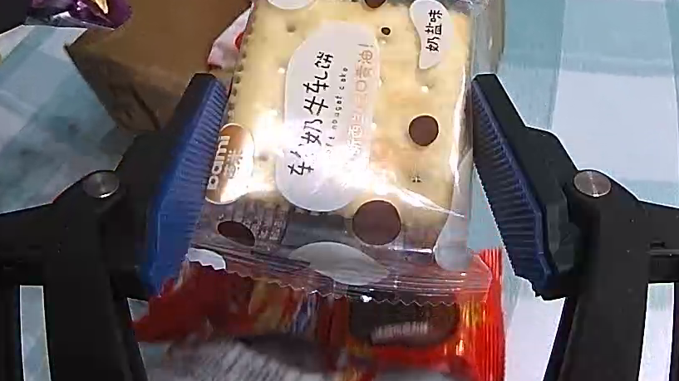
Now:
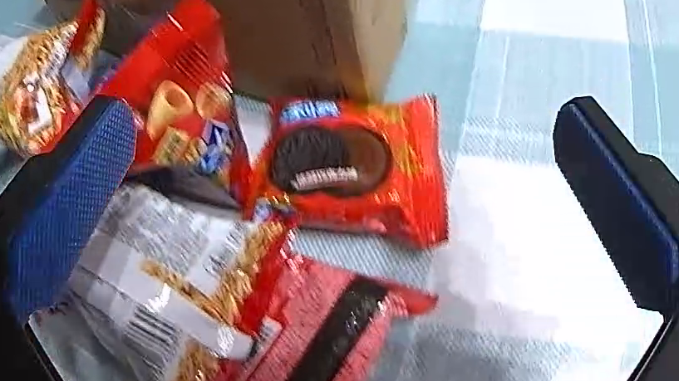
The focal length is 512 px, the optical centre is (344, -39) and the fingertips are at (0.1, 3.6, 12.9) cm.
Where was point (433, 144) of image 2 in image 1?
[496, 295]
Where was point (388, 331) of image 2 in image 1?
out of view
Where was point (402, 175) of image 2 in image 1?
[467, 327]
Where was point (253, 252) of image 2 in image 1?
out of view
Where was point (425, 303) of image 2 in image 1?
out of view
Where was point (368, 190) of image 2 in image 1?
[437, 343]
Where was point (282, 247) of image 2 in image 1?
out of view
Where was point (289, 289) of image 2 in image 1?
out of view
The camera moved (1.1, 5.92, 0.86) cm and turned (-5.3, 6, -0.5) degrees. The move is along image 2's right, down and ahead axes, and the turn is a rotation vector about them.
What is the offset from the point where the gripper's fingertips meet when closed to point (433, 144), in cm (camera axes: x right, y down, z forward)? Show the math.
In image 1: (496, 295)
Lens distortion: too large to triangulate
Estimated depth ≈ 20.4 cm
Right of the camera ≈ 3.7 cm
Down from the camera ≈ 7.7 cm
Offset = (right, down, depth) - fingertips = (3.7, 7.7, 20.4) - (0.1, 3.6, 12.9) = (3.6, 4.1, 7.5) cm
If I closed now, would that point be between the fingertips? no
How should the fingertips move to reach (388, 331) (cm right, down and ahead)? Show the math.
In image 1: out of view, so can't triangulate
Estimated depth ≈ 15.6 cm
Right of the camera ≈ 1.6 cm
Down from the camera ≈ 14.1 cm
Offset = (right, down, depth) - fingertips = (1.6, 14.1, 15.6) - (0.1, 3.6, 12.9) = (1.5, 10.5, 2.7) cm
If I closed now, would that point be between the fingertips? no
